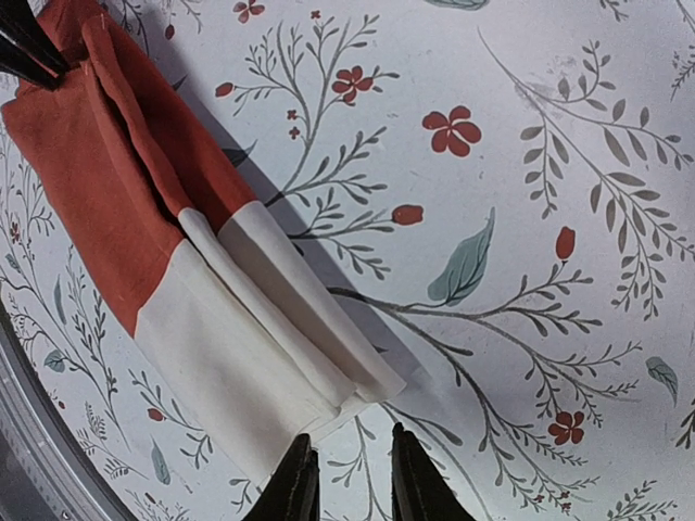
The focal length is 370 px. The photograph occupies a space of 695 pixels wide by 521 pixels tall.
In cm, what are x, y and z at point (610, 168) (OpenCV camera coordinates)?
(8.0, -2.7, 9.1)

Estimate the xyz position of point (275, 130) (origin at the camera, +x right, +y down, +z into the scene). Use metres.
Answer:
(-0.025, -0.044, 0.120)

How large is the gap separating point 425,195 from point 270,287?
55 mm

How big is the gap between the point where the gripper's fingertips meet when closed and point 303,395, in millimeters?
27

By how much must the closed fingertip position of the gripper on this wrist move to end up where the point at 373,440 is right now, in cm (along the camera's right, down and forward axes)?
(0.7, 1.2, 2.7)

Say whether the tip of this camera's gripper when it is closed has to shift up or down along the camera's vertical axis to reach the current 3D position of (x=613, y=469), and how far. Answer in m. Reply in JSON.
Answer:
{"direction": "down", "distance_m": 0.025}

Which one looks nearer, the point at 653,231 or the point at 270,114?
the point at 653,231

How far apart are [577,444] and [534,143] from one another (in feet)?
0.33

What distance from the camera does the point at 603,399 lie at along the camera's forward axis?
9.7 cm

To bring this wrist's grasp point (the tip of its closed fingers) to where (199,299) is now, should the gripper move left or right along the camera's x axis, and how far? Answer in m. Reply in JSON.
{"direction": "left", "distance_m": 0.051}

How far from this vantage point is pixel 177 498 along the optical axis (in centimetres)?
15.6

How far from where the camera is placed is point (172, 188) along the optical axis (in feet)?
0.36

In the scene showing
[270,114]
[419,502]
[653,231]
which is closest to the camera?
[419,502]

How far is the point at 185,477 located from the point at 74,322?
10.3 cm

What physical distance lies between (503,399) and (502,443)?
17 mm

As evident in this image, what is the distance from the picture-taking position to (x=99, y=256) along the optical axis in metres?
0.12

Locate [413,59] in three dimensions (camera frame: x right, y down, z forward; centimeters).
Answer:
(2.0, -6.3, 10.5)

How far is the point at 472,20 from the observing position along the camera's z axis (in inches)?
3.87

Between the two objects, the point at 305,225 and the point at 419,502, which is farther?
the point at 305,225

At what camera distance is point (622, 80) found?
8.6 centimetres

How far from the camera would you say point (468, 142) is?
10.3 cm

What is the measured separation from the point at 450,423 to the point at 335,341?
4.9cm

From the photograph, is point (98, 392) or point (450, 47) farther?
point (98, 392)

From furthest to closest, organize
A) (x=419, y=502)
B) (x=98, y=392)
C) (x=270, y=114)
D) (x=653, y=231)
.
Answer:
1. (x=98, y=392)
2. (x=270, y=114)
3. (x=653, y=231)
4. (x=419, y=502)

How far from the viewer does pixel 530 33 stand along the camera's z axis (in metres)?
0.09

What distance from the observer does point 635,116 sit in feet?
0.28

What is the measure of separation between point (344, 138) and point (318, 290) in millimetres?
49
